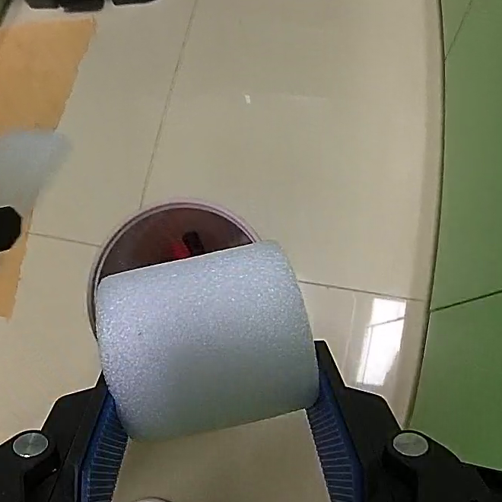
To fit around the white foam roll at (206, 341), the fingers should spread 4.6 cm.
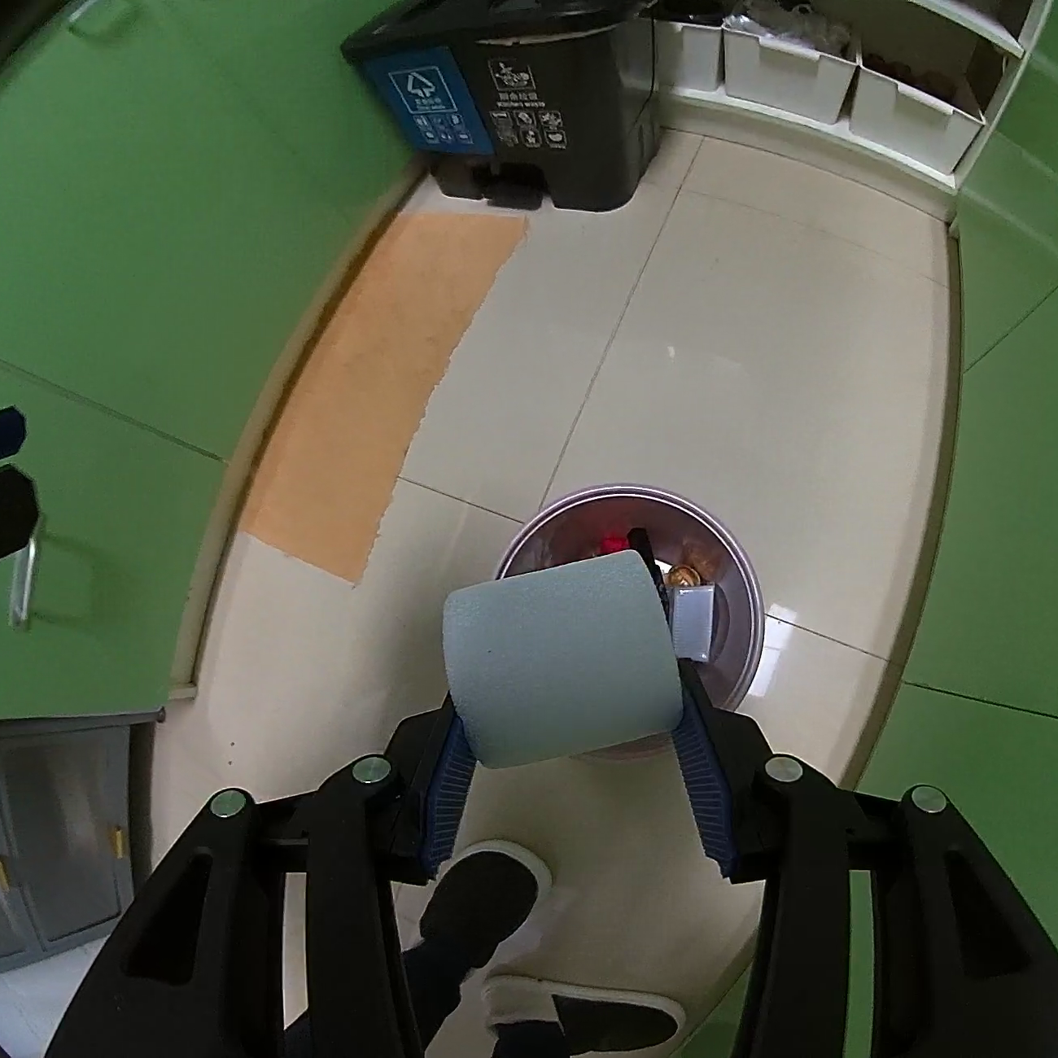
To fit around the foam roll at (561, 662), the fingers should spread 4.6 cm.
